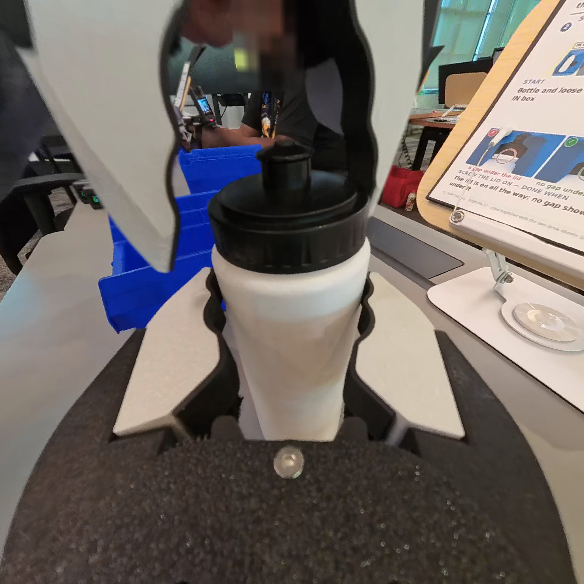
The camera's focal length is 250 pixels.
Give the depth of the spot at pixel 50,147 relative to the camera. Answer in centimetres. 196.4
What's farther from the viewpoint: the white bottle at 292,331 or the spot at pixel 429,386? white bottle at 292,331
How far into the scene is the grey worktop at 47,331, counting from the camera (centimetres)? 32.0
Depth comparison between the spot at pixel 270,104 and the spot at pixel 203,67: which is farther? spot at pixel 203,67
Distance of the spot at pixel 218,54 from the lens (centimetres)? 284.6
